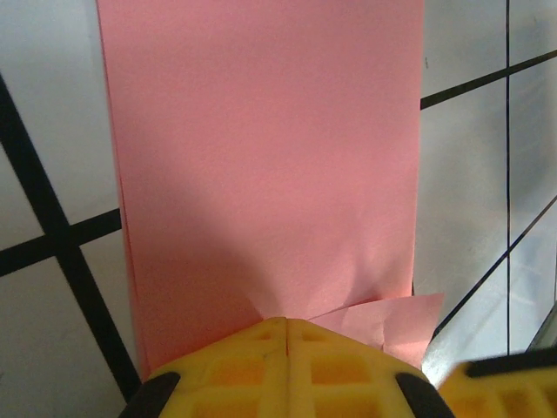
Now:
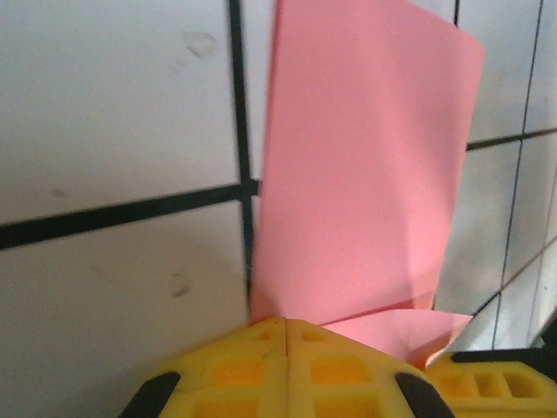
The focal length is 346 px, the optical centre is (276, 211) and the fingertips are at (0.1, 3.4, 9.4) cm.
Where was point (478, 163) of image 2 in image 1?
[447, 117]
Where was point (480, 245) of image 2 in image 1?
[471, 210]
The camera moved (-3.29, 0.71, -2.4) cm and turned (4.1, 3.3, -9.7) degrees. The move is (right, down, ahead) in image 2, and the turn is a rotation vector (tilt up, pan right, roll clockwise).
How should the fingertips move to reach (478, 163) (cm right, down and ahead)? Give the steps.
Match in image 1: (447, 117)
Lens distortion: small
Corrected for the turn = (447, 117) rotated by (-4.1, -3.3, 9.7) degrees = (432, 172)
Shift in x = 432 - 478 = -46 px
Pixels from centre = 432 - 276 = 156 px
Depth = (focal length · move right - pixels from centre · move ahead) / shift = (346 · (-3.29) - 156 · (-2.4)) / (-46) = (-1138.34 - (-374.4)) / (-46) = -763.94 / (-46) = 16.6 cm
Right of the camera = (x - centre x) · depth / focal length = (478 - 276) · 16.6 / 346 = 9.7 cm
Down from the camera = (y - centre y) · depth / focal length = (163 - 211) · 16.6 / 346 = -2.3 cm
From the fingertips = (right, down, depth) - fingertips = (9.7, -2.3, 16.6) - (0.1, 3.4, 9.4) = (9.6, -5.7, 7.2) cm
If I closed now, would that point be between the fingertips? no
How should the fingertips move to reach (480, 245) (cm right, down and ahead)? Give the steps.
Match in image 1: (471, 210)
Lens distortion: small
Corrected for the turn = (471, 210) rotated by (-4.1, -3.3, 9.7) degrees = (442, 265)
Shift in x = 442 - 480 = -38 px
Pixels from centre = 442 - 276 = 166 px
Depth = (focal length · move right - pixels from centre · move ahead) / shift = (346 · (-3.29) - 166 · (-2.4)) / (-38) = (-1138.34 - (-398.4)) / (-38) = -739.94 / (-38) = 19.5 cm
Right of the camera = (x - centre x) · depth / focal length = (480 - 276) · 19.5 / 346 = 11.5 cm
Down from the camera = (y - centre y) · depth / focal length = (245 - 211) · 19.5 / 346 = 1.9 cm
From the fingertips = (right, down, depth) - fingertips = (11.5, 1.9, 19.5) - (0.1, 3.4, 9.4) = (11.4, -1.5, 10.1) cm
If I closed now, would that point be between the fingertips? no
